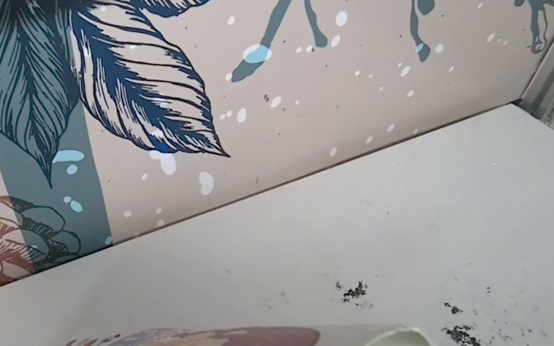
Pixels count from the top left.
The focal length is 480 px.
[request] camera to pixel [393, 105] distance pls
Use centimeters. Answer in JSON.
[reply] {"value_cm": 62.2}
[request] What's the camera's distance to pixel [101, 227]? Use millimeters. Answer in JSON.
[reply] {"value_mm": 466}
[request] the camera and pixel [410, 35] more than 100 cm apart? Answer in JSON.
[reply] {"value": false}
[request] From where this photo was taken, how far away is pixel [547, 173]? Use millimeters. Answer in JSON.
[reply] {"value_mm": 627}
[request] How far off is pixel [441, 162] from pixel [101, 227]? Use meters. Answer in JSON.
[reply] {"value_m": 0.384}
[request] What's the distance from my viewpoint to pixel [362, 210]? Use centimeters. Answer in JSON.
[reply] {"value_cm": 55.1}
